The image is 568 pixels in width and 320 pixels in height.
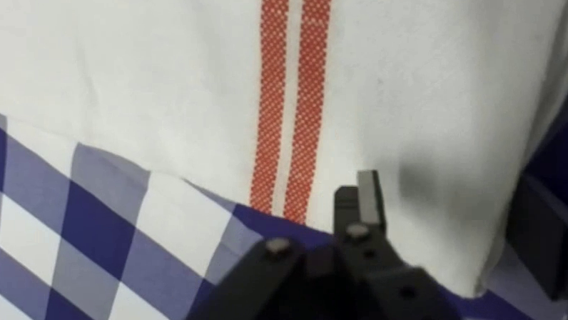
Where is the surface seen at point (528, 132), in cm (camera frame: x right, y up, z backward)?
(7.1, 0.8, -14.5)

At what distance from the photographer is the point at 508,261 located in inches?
6.84

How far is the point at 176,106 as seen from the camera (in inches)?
8.28

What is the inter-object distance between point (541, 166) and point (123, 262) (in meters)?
0.21

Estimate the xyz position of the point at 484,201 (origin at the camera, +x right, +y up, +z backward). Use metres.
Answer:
(0.063, -0.013, -0.159)

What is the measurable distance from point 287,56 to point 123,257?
15.4 cm

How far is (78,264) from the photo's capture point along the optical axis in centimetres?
29.7

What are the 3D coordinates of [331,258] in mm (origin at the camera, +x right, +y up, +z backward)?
(11, -23, -124)

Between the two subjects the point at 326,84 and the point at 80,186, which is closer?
the point at 326,84

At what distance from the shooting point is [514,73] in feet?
0.47

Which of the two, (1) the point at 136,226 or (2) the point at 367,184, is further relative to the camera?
(1) the point at 136,226

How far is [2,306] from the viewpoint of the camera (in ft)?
1.18

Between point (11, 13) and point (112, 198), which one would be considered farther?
point (112, 198)

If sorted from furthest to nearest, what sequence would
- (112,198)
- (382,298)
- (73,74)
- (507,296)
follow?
(112,198)
(73,74)
(507,296)
(382,298)

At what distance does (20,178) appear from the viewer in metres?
0.29

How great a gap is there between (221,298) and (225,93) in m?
0.11

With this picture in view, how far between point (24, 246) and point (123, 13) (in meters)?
0.17

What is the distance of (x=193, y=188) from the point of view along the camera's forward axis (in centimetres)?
23.1

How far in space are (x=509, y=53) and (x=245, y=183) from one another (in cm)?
11.2

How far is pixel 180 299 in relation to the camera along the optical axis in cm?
26.9

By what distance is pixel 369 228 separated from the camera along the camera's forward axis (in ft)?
0.41

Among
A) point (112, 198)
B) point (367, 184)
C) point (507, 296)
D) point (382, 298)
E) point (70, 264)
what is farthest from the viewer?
point (70, 264)

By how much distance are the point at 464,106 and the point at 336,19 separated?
0.05 meters
